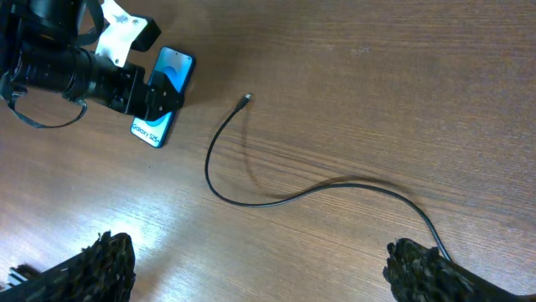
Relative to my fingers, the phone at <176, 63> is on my left.
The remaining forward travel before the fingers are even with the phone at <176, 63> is 383 mm.
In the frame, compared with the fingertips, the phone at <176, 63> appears higher.
